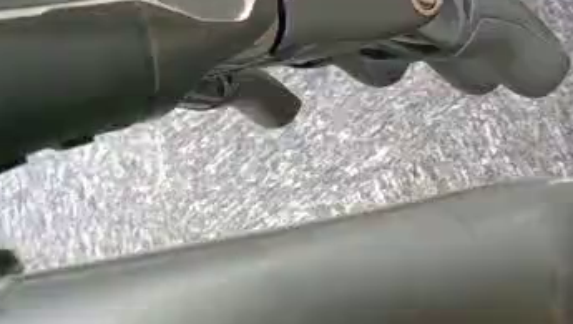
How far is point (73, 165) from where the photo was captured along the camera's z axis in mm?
1100

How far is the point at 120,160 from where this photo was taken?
3.413 feet

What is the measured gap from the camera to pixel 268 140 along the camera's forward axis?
0.884 m

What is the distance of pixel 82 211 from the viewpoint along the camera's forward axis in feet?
3.491

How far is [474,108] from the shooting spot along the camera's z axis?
2.383 ft

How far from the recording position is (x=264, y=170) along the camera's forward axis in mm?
873

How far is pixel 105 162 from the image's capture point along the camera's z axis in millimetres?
1060
